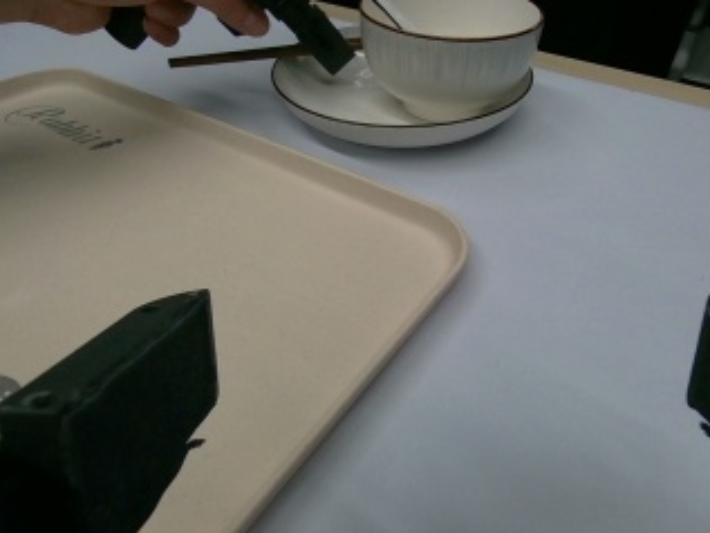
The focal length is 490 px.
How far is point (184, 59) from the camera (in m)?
0.368
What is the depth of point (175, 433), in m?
0.078
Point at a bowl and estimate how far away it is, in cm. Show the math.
Location: (451, 61)
Endpoints: (368, 60), (531, 60)
Size in pixels = 531 - 368 = 163 px
True size: about 9.8 cm
Distance from the camera = focal length * true size / size in pixels = 490 * 9.8 / 163 = 29.5 cm
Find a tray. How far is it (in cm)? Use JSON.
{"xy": [110, 204], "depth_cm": 26.9}
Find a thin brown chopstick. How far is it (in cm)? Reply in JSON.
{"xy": [290, 50], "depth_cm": 34.5}
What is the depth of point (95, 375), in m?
0.063
